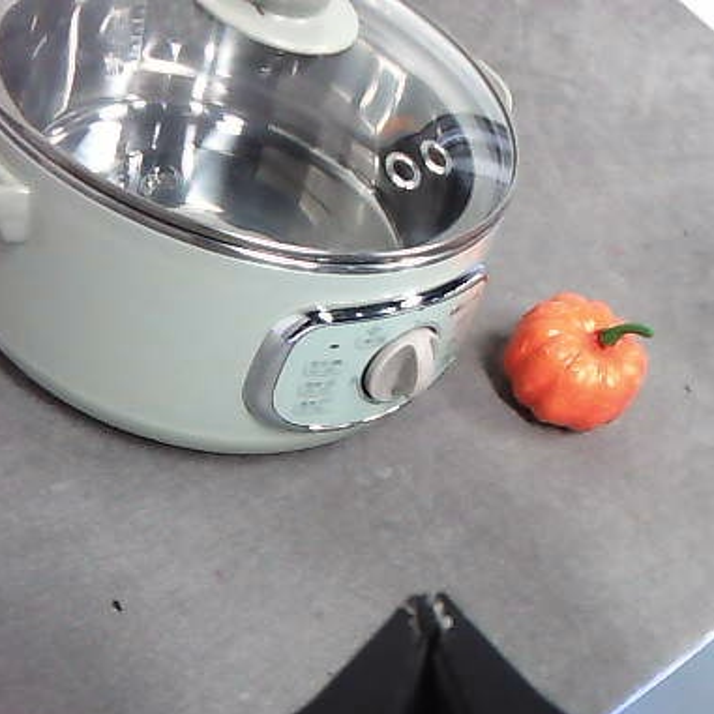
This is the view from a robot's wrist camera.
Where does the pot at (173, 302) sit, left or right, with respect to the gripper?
Left
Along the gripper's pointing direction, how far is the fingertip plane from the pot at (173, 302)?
7.8 in
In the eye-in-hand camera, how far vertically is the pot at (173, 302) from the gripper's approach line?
0.5 in up
